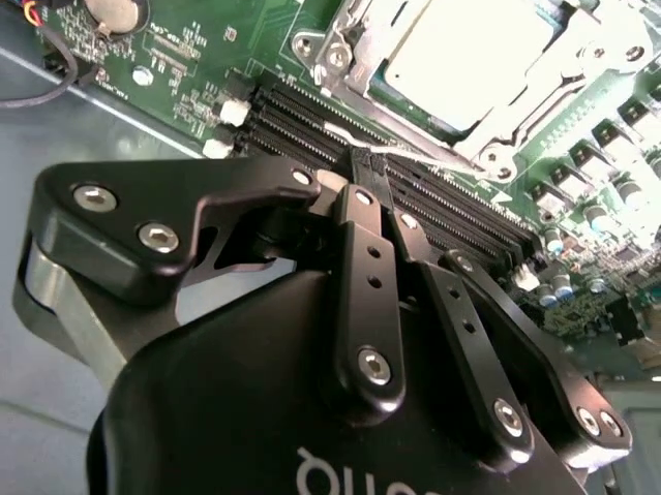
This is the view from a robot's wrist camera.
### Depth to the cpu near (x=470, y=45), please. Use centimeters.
Roughly 13.3 centimeters

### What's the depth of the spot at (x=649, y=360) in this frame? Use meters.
Roughly 0.197 meters

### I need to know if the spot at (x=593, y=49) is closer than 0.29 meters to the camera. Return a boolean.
True

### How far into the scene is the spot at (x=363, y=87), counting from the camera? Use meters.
Roughly 0.148 meters

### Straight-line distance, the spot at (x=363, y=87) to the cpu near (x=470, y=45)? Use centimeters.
Roughly 3.8 centimeters

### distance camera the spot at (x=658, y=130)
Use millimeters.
Roughly 143 millimeters

